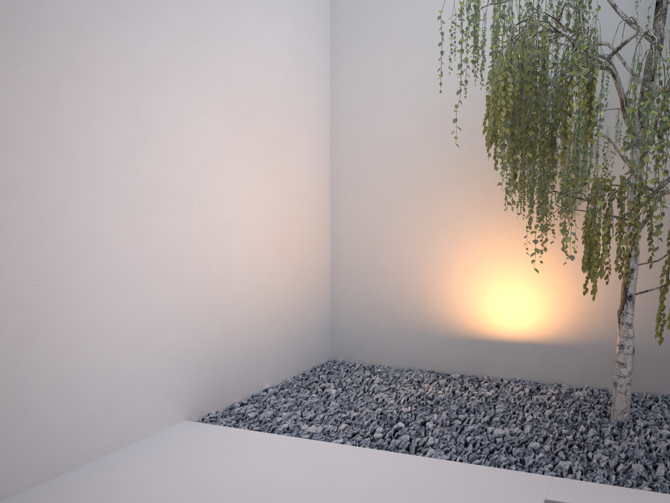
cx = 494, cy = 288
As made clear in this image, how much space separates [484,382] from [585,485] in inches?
64.8

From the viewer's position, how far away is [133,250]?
8.97 feet

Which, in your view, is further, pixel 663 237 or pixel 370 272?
pixel 370 272

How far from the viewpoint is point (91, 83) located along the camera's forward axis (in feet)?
8.11

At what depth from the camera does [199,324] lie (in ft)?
10.4

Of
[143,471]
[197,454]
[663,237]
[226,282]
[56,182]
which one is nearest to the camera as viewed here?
[56,182]

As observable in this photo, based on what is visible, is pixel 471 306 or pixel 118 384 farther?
pixel 471 306

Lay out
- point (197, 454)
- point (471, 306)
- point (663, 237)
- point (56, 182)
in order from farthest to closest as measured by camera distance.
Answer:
1. point (471, 306)
2. point (663, 237)
3. point (197, 454)
4. point (56, 182)

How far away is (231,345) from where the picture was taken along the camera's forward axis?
3.44 metres

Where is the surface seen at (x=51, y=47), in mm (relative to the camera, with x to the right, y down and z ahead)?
(-1852, -1007, 2299)

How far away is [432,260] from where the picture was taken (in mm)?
4178

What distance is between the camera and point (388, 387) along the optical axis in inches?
152

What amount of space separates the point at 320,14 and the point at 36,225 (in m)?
2.56

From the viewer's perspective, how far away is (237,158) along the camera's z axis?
3.36 m

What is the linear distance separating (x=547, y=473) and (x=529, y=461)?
0.15 m

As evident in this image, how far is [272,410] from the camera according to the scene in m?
3.38

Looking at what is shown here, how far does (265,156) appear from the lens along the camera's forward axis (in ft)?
11.8

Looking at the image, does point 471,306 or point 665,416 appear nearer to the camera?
point 665,416

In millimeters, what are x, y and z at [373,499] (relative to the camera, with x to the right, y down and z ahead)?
(-474, 886, 2316)

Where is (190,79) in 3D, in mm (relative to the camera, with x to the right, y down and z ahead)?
(-1648, -1133, 2984)

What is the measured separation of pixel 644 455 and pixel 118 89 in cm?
317

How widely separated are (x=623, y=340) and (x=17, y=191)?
2.99 m

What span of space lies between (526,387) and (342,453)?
5.07 feet
